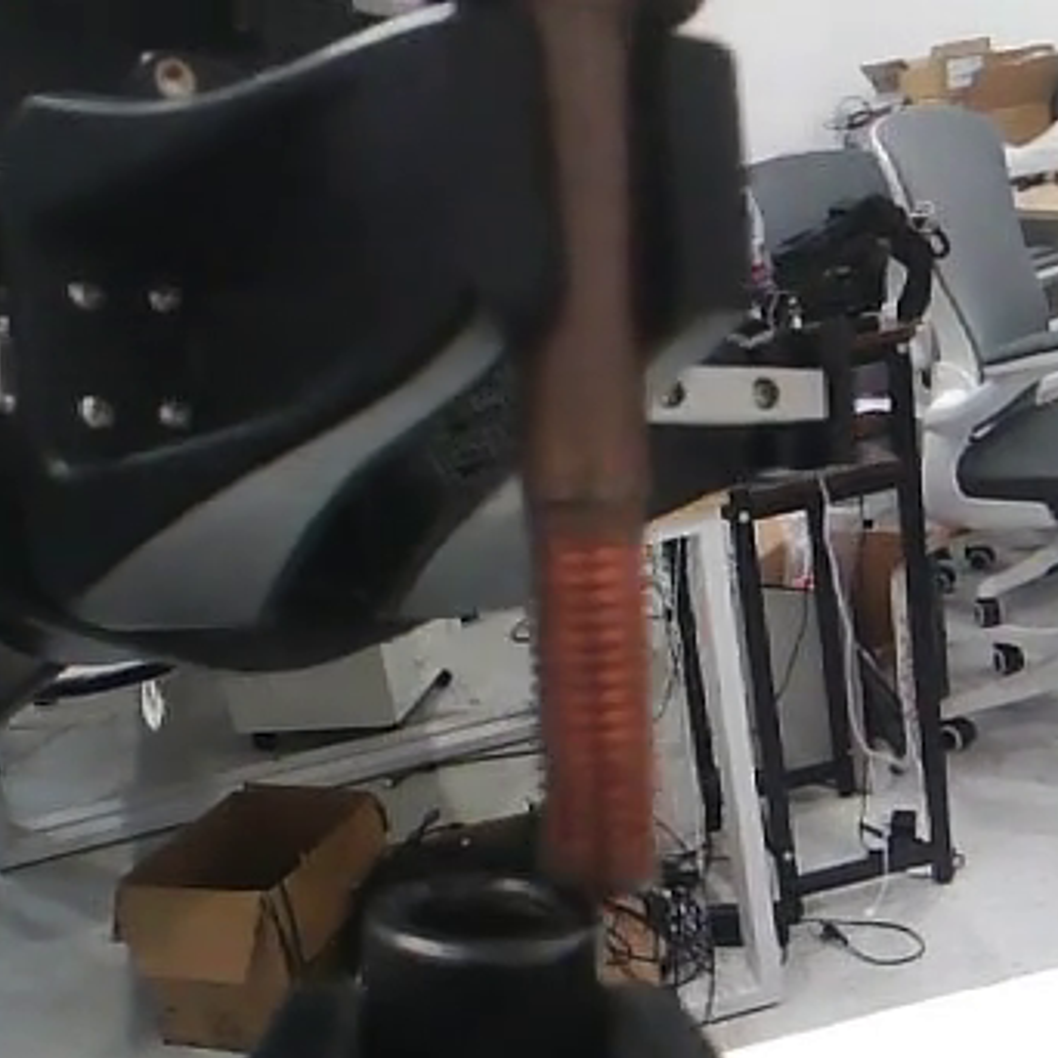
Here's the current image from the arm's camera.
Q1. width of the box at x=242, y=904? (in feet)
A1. Something like 1.4 feet.

